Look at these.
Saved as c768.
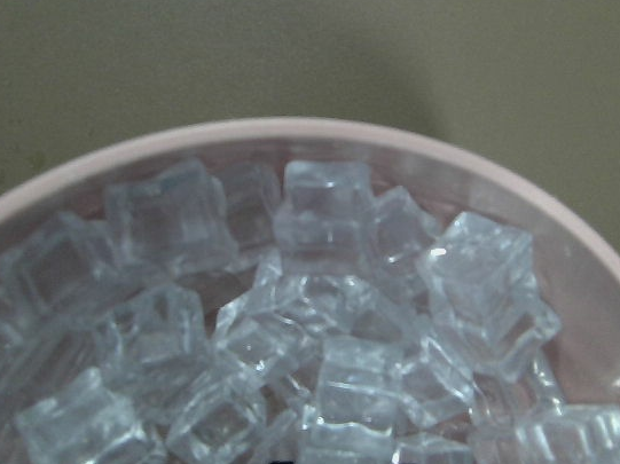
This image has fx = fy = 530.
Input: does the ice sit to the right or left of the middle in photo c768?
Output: Left.
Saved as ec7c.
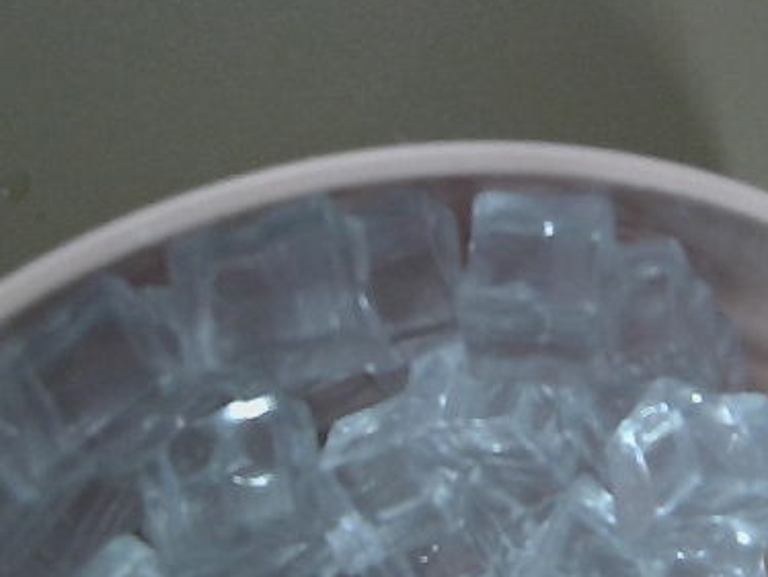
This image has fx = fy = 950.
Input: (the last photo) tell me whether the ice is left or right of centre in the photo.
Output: Right.
